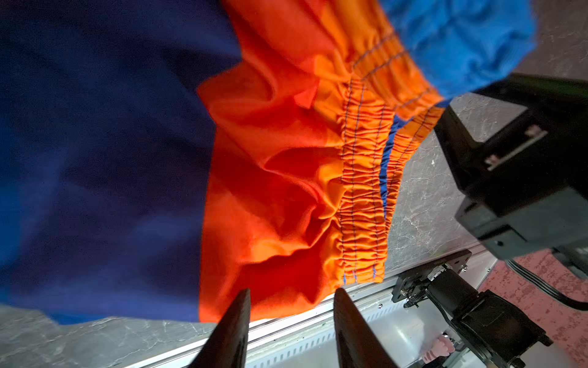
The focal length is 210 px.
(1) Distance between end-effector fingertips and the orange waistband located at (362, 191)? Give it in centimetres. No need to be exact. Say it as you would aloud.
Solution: nine centimetres
